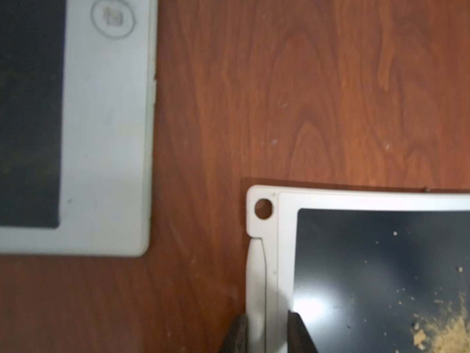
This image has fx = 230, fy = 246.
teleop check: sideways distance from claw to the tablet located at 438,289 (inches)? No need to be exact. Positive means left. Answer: -4
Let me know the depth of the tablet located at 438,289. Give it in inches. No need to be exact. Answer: 5
